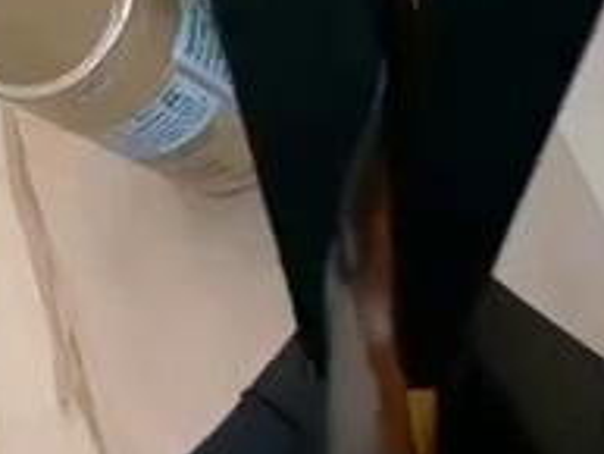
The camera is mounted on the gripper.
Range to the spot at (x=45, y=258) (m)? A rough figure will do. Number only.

0.39

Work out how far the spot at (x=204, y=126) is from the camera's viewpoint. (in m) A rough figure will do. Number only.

0.31

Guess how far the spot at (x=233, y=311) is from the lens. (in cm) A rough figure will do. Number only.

35

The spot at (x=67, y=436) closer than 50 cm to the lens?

yes

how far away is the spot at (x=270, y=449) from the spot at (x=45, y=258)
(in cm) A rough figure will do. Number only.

34

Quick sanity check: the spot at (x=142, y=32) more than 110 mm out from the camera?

yes

